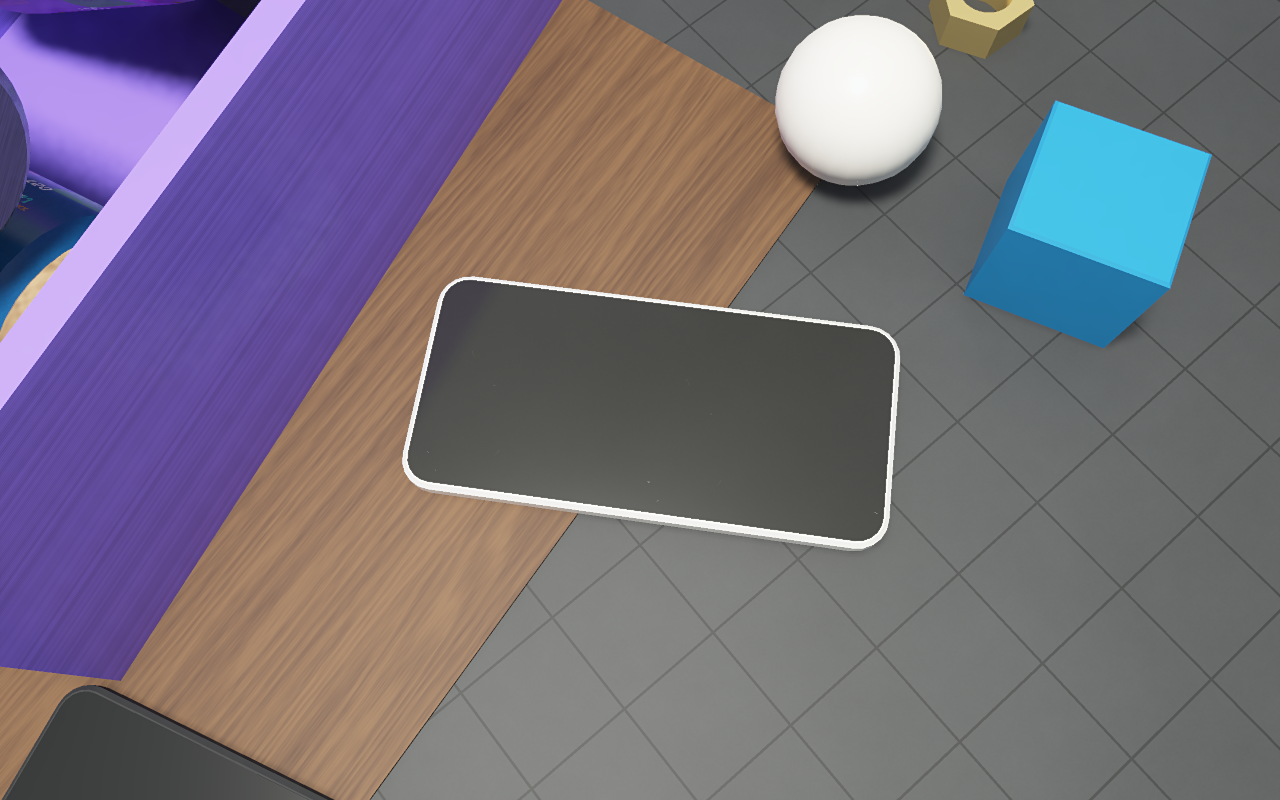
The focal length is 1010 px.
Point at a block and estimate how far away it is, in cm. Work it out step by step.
Position in the image: (1089, 225)
Edge pixels: (1052, 328), (1129, 126)
Apparent size = sqrt((1129 - 1052)^2 + (328 - 126)^2) = 216 px
Physical size ≈ 7.0 cm
Depth = focal length * physical size / apparent size = 1010 * 7.0 / 216 = 32.7 cm
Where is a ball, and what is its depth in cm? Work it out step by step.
Position in the image: (858, 100)
Edge pixels: (798, 160), (919, 39)
Apparent size = sqrt((919 - 798)^2 + (160 - 39)^2) = 171 px
Physical size ≈ 5.4 cm
Depth = focal length * physical size / apparent size = 1010 * 5.4 / 171 = 31.9 cm
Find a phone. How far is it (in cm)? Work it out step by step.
Position in the image: (658, 413)
Edge pixels: (419, 383), (893, 442)
Apparent size = sqrt((893 - 419)^2 + (442 - 383)^2) = 478 px
Physical size ≈ 16.0 cm
Depth = focal length * physical size / apparent size = 1010 * 16.0 / 478 = 33.8 cm
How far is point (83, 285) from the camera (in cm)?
23.3
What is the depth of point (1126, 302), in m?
0.32
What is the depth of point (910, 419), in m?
0.35
